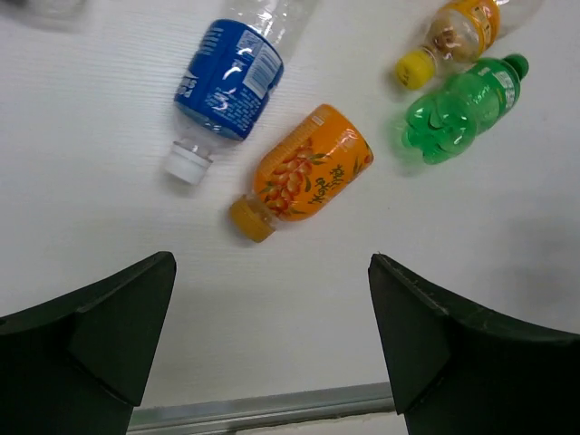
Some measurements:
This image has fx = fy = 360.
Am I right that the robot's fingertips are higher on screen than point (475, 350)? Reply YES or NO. YES
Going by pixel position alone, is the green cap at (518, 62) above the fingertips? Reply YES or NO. YES
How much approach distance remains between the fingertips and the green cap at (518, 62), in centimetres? roughly 27.0 cm
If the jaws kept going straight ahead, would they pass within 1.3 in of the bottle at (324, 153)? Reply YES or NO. NO
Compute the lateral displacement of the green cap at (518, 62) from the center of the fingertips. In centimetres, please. right 24.2 cm
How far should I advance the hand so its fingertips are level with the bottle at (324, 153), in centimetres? roughly 11.9 cm
